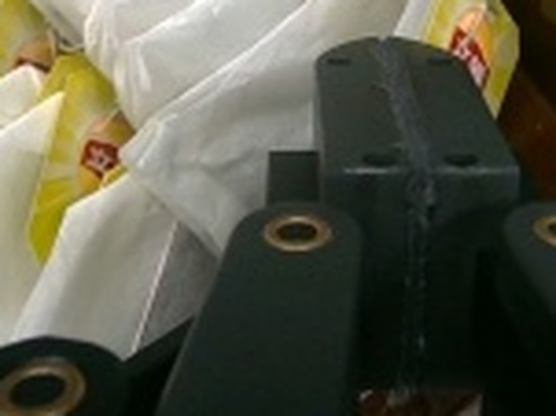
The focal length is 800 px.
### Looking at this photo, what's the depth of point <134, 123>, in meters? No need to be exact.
0.12

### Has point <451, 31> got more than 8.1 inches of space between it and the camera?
Nope

